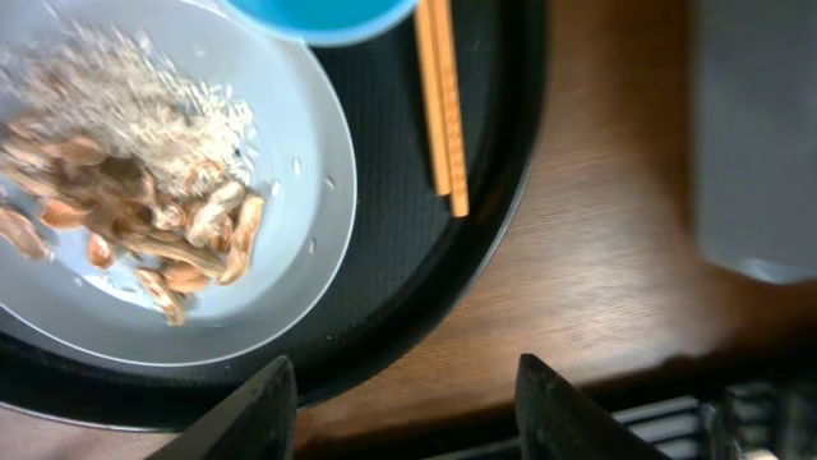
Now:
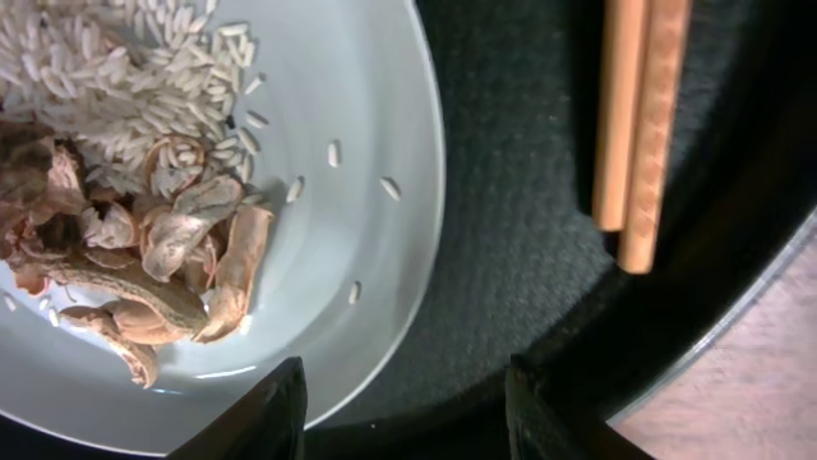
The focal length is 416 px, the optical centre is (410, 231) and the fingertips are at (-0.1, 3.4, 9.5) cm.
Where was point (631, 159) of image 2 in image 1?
[447, 157]
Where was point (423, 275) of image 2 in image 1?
[351, 227]
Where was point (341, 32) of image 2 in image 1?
[298, 103]
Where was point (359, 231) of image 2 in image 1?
[312, 209]
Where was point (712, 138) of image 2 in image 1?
[485, 146]
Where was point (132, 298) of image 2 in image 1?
[179, 259]
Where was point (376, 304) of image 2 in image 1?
[326, 251]
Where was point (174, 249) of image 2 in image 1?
[206, 226]
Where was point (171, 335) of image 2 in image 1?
[200, 283]
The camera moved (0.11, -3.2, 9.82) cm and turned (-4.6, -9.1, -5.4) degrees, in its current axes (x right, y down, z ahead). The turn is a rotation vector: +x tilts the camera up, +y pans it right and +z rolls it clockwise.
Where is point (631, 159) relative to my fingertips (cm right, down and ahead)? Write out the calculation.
In image 1: (447, 157)
Lens distortion: small
Corrected for the turn = (447, 157) rotated by (4.6, 9.1, 5.4) degrees = (525, 126)
Disparity in x = 525 − 631 = -106 px
Pixels from centre = 525 − 410 = 115 px
Depth = (focal length × move right − pixels from centre × move ahead) ÷ disparity = (416 × 0.11 − 115 × 9.82) ÷ (-106) = (45.76 − 1129.3) ÷ (-106) = -1083.54 ÷ (-106) = 10.2 cm
Right of the camera = (x − centre x) × depth ÷ focal length = (631 − 410) × 10.2 ÷ 416 = 5.4 cm
Down from the camera = (y − centre y) × depth ÷ focal length = (159 − 231) × 10.2 ÷ 416 = -1.8 cm
Offset = (right, down, depth) − fingertips = (5.4, -1.8, 10.2) − (-0.1, 3.4, 9.5) = (5.5, -5.2, 0.7) cm
If I closed now, would that point be between the fingertips? no
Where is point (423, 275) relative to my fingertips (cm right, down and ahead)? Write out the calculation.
In image 1: (351, 227)
Lens distortion: small
Corrected for the turn = (351, 227) rotated by (4.6, 9.1, 5.4) degrees = (419, 191)
Disparity in y = 191 − 275 = -84 px
Pixels from centre = 191 − 231 = -40 px
Depth = (focal length × move down − pixels from centre × move ahead) ÷ disparity = (416 × (-3.2) − (-40) × 9.82) ÷ (-84) = (-1331.2 − (-392.8)) ÷ (-84) = -938.4 ÷ (-84) = 11.2 cm
Right of the camera = (x − centre x) × depth ÷ focal length = (423 − 410) × 11.2 ÷ 416 = 0.3 cm
Down from the camera = (y − centre y) × depth ÷ focal length = (275 − 231) × 11.2 ÷ 416 = 1.2 cm
Offset = (right, down, depth) − fingertips = (0.3, 1.2, 11.2) − (-0.1, 3.4, 9.5) = (0.4, -2.2, 1.7) cm
If I closed now, would that point be between the fingertips? no
